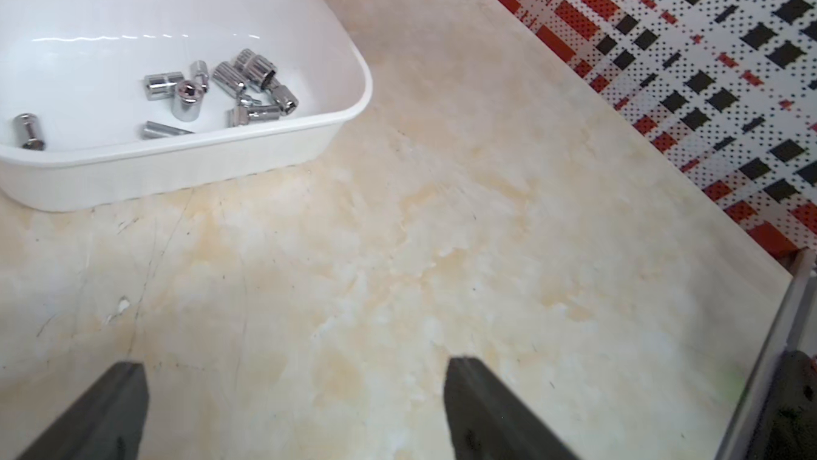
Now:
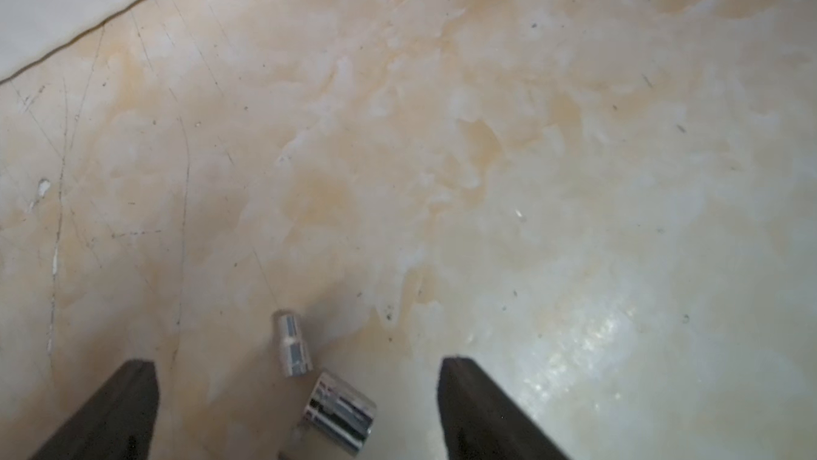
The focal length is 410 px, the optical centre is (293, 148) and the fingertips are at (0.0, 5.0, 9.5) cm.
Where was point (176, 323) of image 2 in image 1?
[220, 459]
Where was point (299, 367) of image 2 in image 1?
out of view
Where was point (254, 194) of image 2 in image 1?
[292, 358]
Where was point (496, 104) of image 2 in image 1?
[453, 337]
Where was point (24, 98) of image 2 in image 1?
[119, 222]
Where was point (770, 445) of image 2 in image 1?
out of view
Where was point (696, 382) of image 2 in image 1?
out of view
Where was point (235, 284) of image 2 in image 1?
[272, 433]
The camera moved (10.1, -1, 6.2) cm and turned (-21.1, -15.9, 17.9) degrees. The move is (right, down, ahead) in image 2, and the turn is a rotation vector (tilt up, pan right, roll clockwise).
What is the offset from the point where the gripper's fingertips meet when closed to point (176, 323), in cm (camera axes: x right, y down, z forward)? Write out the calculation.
Same point in image 1: (220, 459)
Lens distortion: small
Without the rotation = (220, 459) rotated by (21.1, 15.9, -17.9) degrees = (399, 260)
Shift in x = 399 - 176 = 223 px
Pixels from centre = 399 - 293 = 106 px
Depth = (focal length * move right - pixels from centre * move ahead) / shift = (410 * 10.1 - 106 * 6.2) / 223 = (4141 - 657.2) / 223 = 3483.8 / 223 = 15.6 cm
Right of the camera: about -4.5 cm
Down from the camera: about 6.2 cm
Offset = (right, down, depth) - fingertips = (-4.5, 6.2, 15.6) - (0.0, 5.0, 9.5) = (-4.5, 1.2, 6.1) cm
If I closed now, would that point be between the fingertips? no
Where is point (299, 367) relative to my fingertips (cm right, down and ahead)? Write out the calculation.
Same point in image 1: out of view, so can't triangulate
Estimated depth: about 14.5 cm
Right of the camera: about 0.2 cm
Down from the camera: about 7.2 cm
Offset = (right, down, depth) - fingertips = (0.2, 7.2, 14.5) - (0.0, 5.0, 9.5) = (0.2, 2.2, 5.0) cm
If I closed now, would that point be between the fingertips? no
